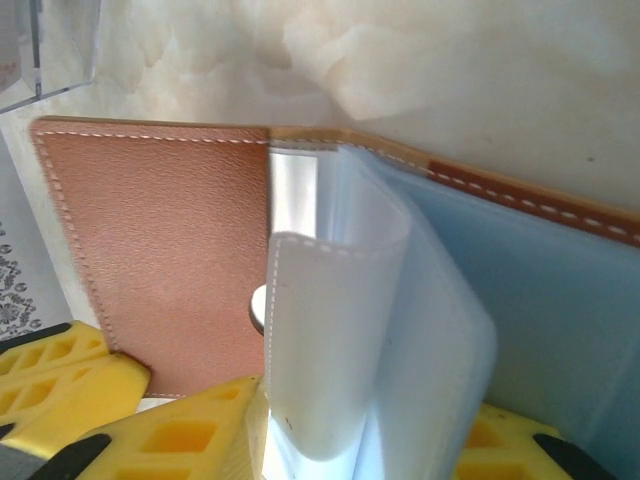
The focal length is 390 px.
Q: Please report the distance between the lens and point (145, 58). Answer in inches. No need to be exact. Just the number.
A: 6
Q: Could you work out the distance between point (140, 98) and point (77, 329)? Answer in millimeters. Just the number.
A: 99
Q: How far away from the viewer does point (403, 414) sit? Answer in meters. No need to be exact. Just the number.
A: 0.07
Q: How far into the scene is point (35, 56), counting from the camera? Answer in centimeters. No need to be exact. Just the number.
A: 17
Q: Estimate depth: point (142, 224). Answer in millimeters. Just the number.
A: 104
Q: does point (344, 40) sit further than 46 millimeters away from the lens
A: yes
